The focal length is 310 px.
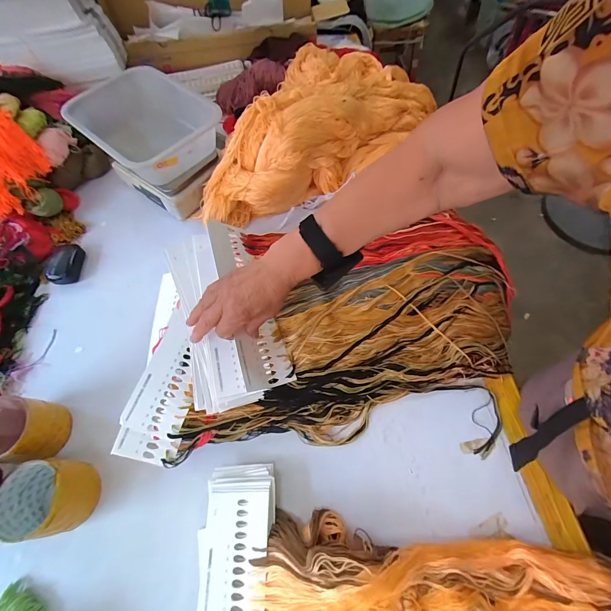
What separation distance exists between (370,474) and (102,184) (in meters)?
0.811

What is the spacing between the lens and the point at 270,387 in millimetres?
422

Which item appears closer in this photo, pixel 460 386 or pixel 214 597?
pixel 214 597

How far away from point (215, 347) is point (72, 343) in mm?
291

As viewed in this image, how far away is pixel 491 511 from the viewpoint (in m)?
0.399

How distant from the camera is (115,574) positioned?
1.299 feet

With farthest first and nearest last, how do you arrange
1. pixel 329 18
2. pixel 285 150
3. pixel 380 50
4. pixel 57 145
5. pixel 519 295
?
pixel 380 50, pixel 519 295, pixel 329 18, pixel 57 145, pixel 285 150

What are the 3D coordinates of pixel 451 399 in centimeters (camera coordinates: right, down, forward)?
(21.3, 13.8, 45.9)

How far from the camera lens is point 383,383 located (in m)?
0.454

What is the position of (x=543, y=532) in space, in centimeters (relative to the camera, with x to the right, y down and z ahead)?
(28.9, 27.6, 38.0)

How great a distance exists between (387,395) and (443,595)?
217 millimetres

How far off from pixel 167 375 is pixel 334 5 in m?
1.090

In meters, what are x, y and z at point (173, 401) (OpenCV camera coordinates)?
(-0.176, 0.127, 0.418)

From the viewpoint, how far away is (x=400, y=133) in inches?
24.82

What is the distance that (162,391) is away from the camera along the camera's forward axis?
0.419 meters

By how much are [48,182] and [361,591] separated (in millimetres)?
854

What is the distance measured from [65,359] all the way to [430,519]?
601 millimetres

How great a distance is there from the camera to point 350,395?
0.446 meters

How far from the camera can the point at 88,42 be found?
2.327 ft

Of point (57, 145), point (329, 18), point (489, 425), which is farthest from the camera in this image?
point (329, 18)

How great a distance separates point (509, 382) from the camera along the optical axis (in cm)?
46.5

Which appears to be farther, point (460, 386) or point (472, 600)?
point (460, 386)

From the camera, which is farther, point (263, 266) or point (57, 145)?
point (57, 145)
